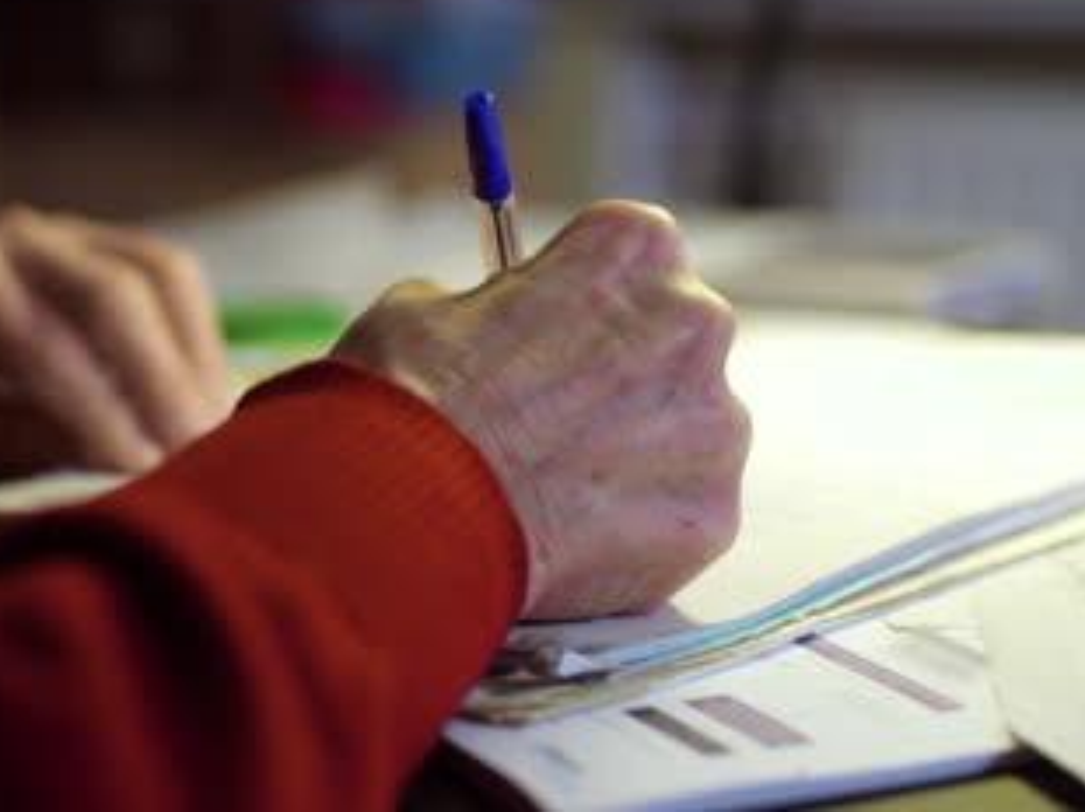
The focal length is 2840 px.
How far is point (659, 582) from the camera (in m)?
0.816
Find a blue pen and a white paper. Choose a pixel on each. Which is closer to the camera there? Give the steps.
Blue pen: at (491, 183), depth ~ 85.9 cm
White paper: at (901, 449), depth ~ 95.2 cm
Compare the depths: 85.9 < 95.2
Closer: blue pen
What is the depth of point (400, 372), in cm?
78.1
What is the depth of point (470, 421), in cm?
77.6
